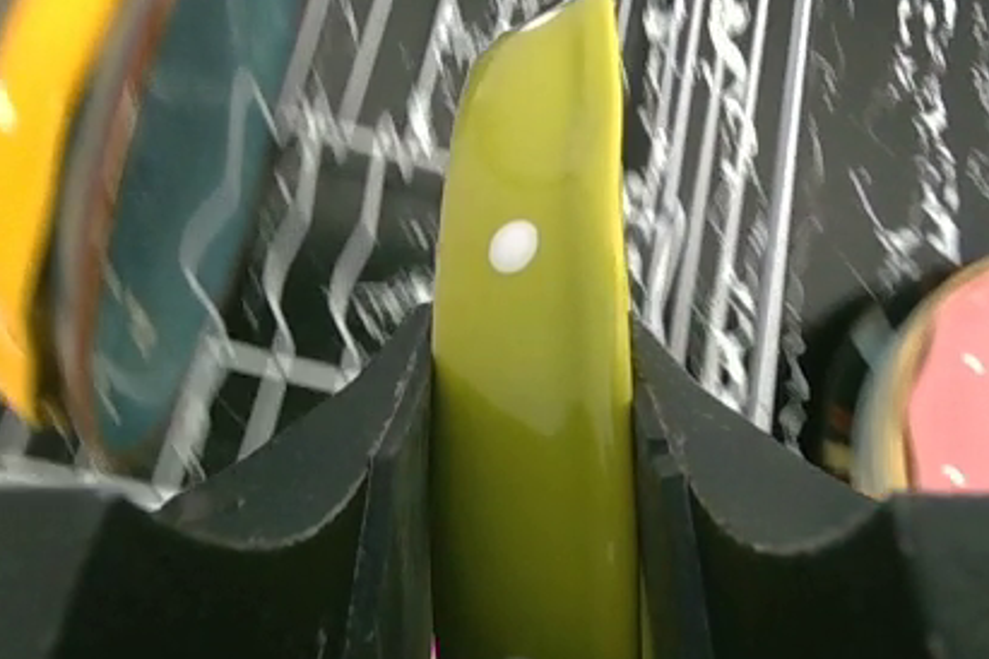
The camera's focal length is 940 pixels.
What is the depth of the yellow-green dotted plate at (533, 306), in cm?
11.7
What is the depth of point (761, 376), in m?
0.48
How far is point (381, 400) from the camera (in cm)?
10.2
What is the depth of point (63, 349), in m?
0.24
